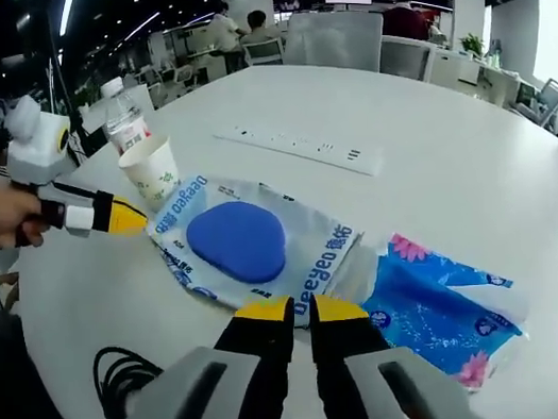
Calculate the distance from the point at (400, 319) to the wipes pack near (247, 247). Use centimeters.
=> Around 15 centimetres.
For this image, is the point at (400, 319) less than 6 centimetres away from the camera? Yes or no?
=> No.
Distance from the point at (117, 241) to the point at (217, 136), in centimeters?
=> They're about 26 centimetres apart.
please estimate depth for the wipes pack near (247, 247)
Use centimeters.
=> Close to 21 centimetres.
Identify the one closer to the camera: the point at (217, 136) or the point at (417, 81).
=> The point at (217, 136) is in front.
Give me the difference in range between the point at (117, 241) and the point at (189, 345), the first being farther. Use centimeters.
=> Something like 9 centimetres.
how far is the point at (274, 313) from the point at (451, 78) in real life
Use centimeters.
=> Around 285 centimetres, point to point.
